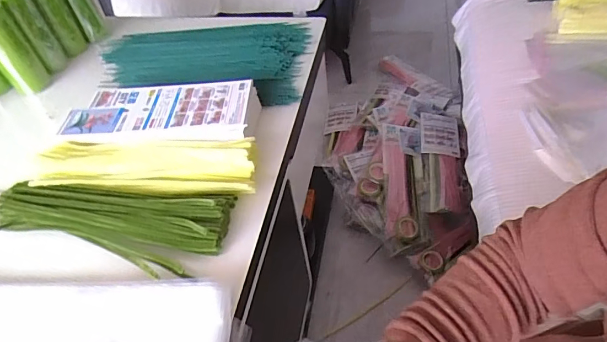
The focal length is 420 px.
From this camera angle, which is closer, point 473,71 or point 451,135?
point 473,71

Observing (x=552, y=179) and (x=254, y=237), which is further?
(x=552, y=179)

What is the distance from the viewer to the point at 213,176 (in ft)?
1.915

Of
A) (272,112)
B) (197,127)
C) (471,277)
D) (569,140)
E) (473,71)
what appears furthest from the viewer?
(473,71)

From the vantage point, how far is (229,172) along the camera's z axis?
581 mm

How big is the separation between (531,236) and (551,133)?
0.554 metres

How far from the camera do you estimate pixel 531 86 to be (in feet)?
3.089

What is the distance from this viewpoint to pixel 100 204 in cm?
54.7

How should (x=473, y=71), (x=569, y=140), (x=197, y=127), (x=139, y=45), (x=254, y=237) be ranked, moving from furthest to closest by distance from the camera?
(x=473, y=71) → (x=139, y=45) → (x=569, y=140) → (x=197, y=127) → (x=254, y=237)

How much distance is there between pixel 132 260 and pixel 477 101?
817mm

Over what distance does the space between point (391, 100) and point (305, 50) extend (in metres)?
0.825

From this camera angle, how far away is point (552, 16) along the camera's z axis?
114.7cm

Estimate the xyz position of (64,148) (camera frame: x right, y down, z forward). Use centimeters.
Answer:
(-34.6, -3.3, 63.6)

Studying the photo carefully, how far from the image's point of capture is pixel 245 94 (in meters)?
0.665

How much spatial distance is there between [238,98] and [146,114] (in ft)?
0.458

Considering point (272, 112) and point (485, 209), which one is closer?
point (272, 112)

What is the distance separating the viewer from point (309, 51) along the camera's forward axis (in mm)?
811

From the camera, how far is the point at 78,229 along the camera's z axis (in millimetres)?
546

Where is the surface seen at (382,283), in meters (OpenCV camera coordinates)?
(0.197, 0.277, 1.034)

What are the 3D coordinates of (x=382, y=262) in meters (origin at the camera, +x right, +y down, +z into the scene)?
(0.202, 0.233, 1.070)

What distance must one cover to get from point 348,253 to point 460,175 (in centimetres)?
38.2

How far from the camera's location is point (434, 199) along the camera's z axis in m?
1.083

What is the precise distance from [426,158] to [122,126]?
828 millimetres
